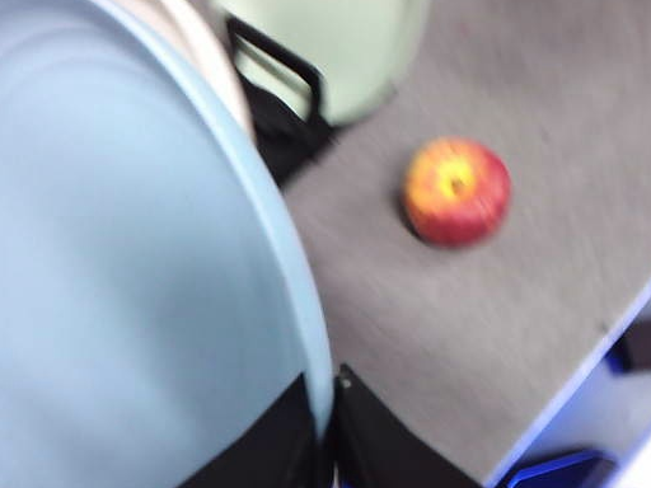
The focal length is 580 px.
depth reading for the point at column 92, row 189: 0.171 meters.
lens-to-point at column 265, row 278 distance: 0.137 meters.
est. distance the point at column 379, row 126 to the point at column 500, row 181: 0.133 meters.
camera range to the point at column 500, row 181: 0.409 meters.
